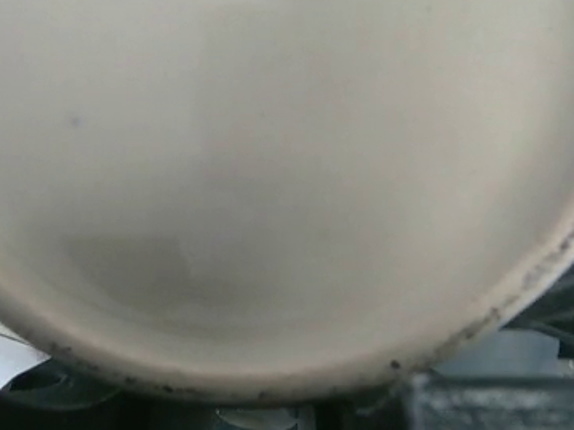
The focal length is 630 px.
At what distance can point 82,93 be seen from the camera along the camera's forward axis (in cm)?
7.4

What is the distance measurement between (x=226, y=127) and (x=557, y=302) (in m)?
0.128

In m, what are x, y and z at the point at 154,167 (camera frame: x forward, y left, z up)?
(0.074, 0.016, 0.006)

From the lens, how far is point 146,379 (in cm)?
7.1

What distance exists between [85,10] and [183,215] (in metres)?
0.027

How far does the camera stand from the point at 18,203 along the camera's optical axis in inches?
2.90

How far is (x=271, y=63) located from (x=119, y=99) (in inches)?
0.73

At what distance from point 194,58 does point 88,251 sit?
26mm

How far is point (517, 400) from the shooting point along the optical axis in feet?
0.113

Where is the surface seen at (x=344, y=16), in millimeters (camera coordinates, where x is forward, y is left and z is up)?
(73, -7, 23)

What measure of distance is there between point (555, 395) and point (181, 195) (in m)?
0.049

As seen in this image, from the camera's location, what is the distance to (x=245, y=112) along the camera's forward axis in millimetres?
74

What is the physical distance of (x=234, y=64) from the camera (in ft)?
0.241

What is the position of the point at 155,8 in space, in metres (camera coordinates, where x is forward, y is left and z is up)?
(0.074, 0.016, 0.025)

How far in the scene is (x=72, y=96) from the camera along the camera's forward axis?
0.074 metres

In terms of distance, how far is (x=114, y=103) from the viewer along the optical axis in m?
0.074

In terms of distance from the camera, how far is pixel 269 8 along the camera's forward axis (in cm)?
7.3
